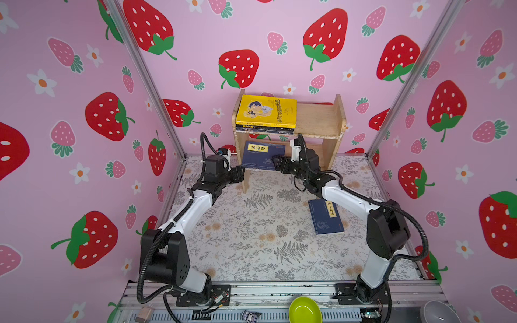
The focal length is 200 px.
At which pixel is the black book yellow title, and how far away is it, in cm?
(267, 129), 70.8 cm
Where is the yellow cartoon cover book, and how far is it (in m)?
(261, 111), 0.722 m
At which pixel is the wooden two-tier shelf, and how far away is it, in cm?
(324, 121), 75.2 cm
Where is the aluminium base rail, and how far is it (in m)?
(338, 302), 0.740 m
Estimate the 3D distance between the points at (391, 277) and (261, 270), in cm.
52.8
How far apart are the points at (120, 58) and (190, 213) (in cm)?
76.2
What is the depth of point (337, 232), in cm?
91.2
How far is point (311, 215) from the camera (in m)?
0.97
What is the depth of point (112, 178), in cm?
71.0
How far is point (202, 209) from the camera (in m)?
0.58
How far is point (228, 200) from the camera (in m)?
1.04
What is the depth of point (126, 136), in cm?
77.8
